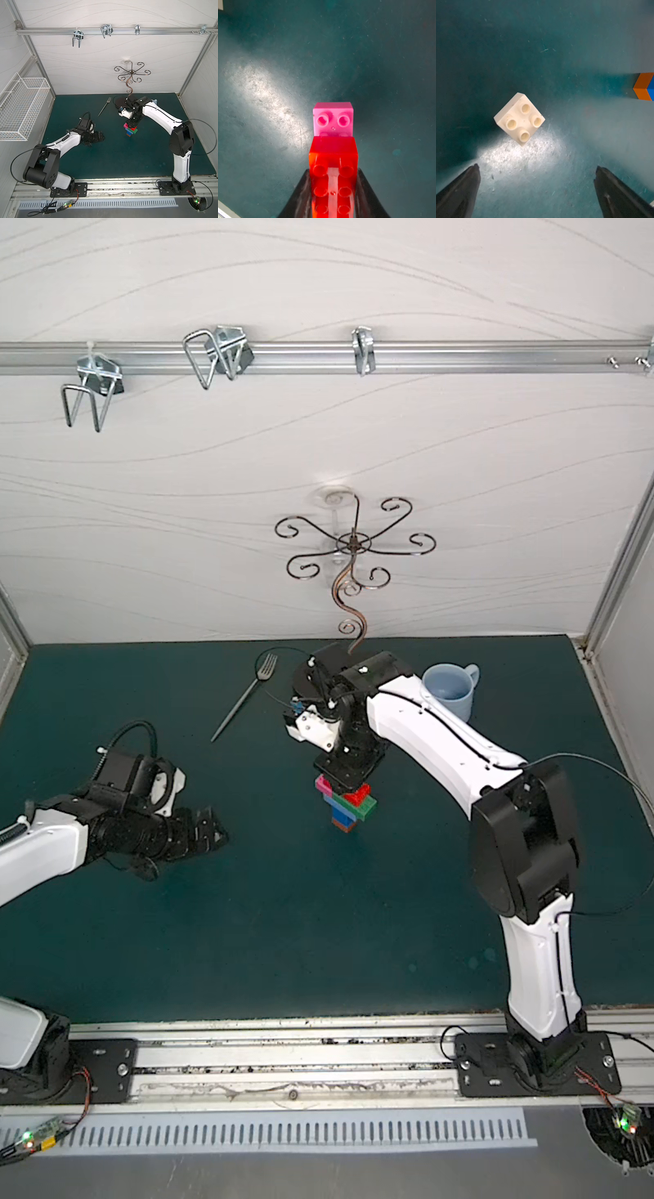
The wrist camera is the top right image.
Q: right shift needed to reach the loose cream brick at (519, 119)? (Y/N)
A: N
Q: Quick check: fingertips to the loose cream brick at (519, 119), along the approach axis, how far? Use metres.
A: 0.023 metres
